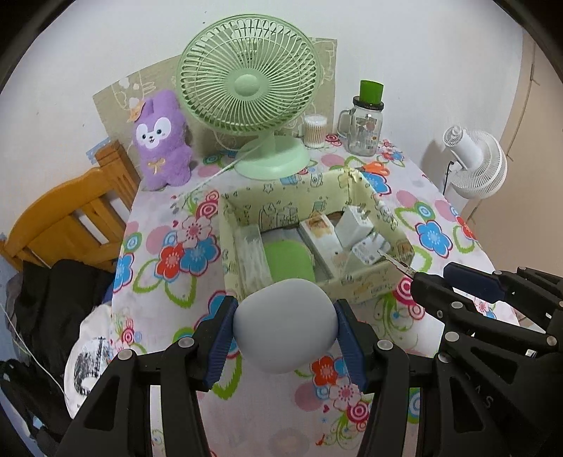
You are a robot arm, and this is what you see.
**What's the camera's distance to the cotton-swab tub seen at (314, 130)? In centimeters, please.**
It's 45.2 centimeters away.

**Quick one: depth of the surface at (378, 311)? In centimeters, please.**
Maybe 26.1 centimeters.

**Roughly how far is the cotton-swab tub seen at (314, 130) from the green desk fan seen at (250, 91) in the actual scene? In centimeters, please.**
Around 25.0 centimeters.

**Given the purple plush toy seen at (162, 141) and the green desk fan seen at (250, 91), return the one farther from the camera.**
It's the purple plush toy.

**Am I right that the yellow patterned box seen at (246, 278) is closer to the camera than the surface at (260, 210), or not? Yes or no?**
Yes

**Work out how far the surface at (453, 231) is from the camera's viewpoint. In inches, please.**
The camera is 12.9 inches from the surface at (453, 231).

